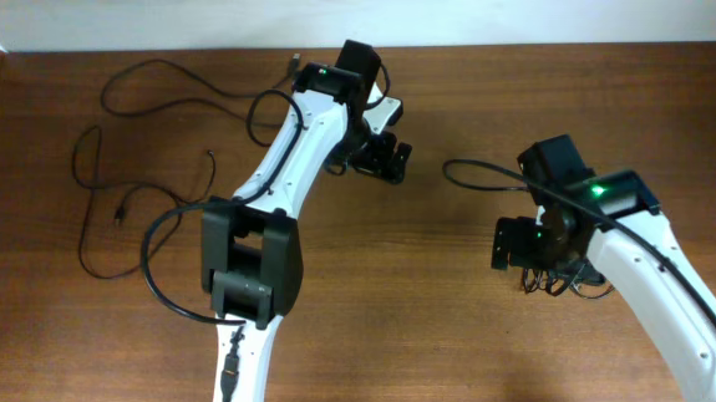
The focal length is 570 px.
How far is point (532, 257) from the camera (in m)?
0.70
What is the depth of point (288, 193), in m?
0.57
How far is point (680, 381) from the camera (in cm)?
45.9
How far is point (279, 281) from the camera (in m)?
0.57
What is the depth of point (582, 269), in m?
0.70
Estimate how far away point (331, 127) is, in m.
0.65
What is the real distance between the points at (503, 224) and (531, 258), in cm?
6.0
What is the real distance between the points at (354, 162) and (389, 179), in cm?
5.7
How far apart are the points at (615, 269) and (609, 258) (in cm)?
1.1
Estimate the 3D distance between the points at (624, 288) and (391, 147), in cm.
41.7
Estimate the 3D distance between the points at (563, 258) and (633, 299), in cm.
15.7
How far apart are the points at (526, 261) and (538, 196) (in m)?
0.10
